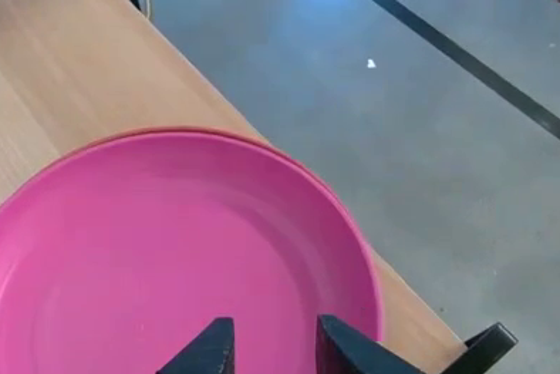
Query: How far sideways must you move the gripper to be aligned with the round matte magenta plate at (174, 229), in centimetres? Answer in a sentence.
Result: Lining my fingers up with the round matte magenta plate at (174, 229) takes a sideways move of 4 cm left.
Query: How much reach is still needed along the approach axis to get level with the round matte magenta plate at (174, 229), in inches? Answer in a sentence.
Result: Along where the gripper points, the separation between its tips and the round matte magenta plate at (174, 229) is 5 in.
